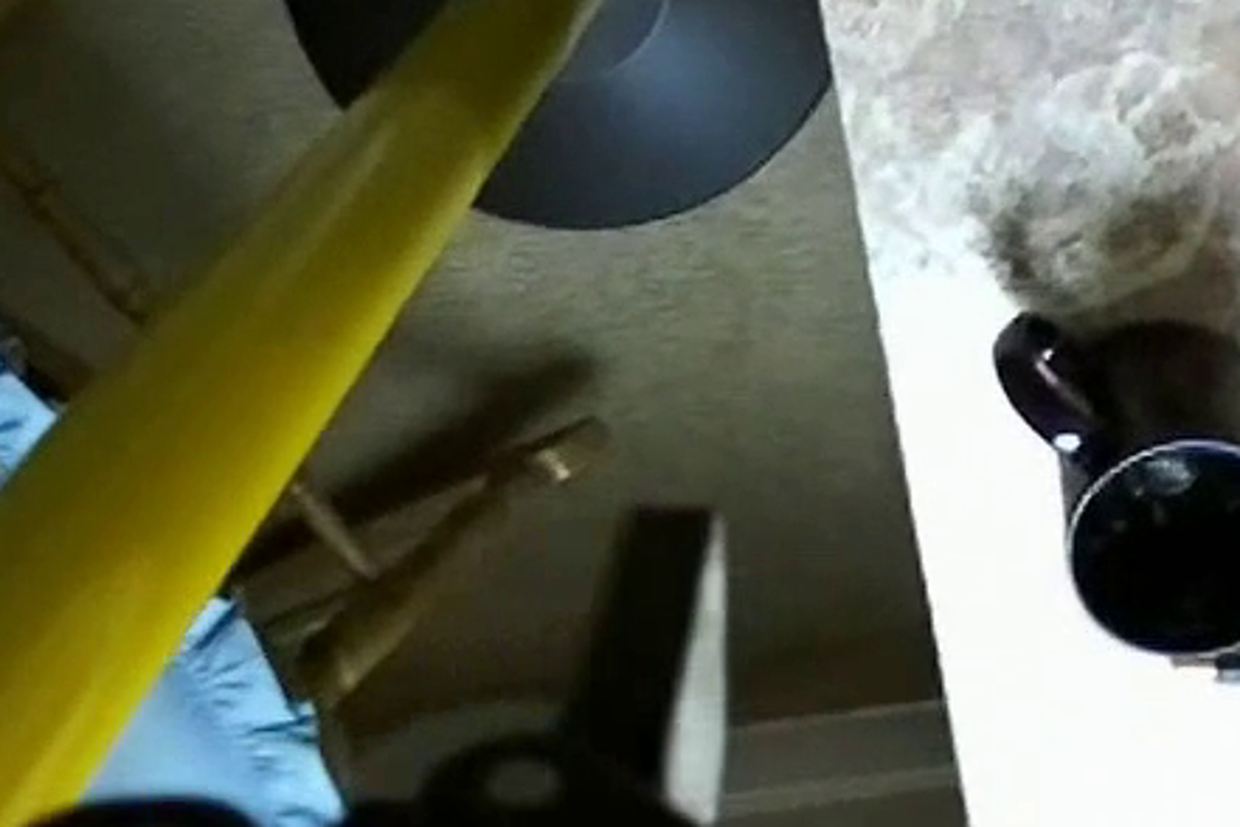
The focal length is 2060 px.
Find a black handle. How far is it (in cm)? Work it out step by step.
Position in the image: (1041, 367)
Edge pixels: (999, 333), (1099, 432)
Span in the image = √((1099 - 999)² + (432 - 333)²) = 141 px
Actual span ≈ 4.9 cm
Depth = focal length · actual span / span in the image = 2060 · 4.9 / 141 = 71.6 cm
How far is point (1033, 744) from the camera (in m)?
0.812
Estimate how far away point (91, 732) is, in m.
0.473
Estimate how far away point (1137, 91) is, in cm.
69.8
